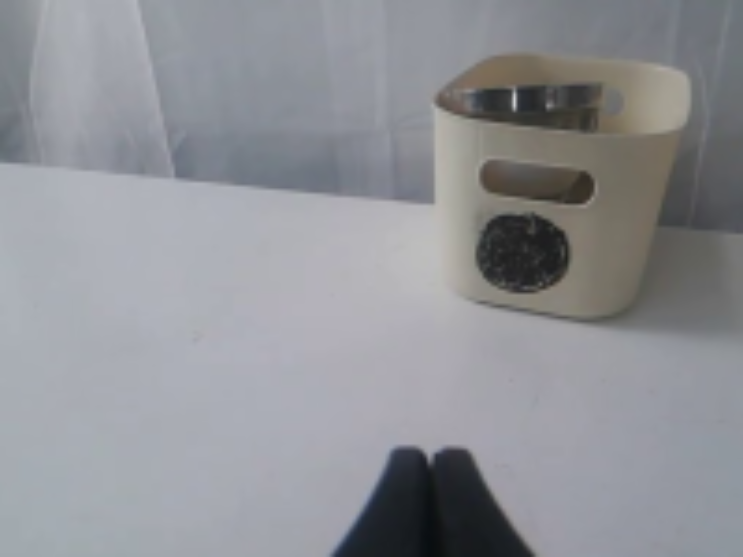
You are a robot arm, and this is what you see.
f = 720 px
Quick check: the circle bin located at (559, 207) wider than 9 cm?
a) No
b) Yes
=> b)
